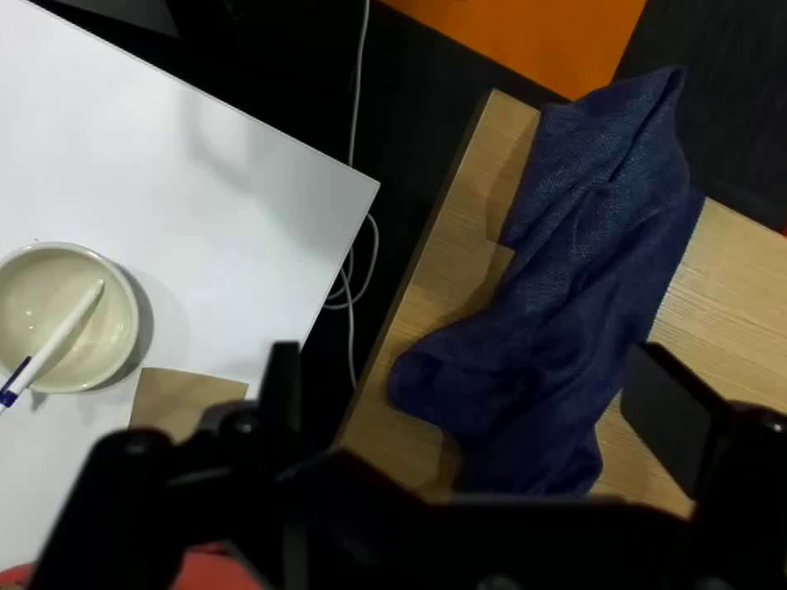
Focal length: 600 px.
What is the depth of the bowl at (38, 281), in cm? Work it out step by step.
True span ~ 13.2 cm
Opposite edges: (56, 242), (56, 392)
Span in pixels = 392 - 242 = 150 px
Distance from the camera = focal length * true span / span in pixels = 600 * 13.2 / 150 = 52.8 cm
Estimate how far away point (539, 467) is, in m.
0.639
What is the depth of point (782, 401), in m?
0.730
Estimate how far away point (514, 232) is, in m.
0.653
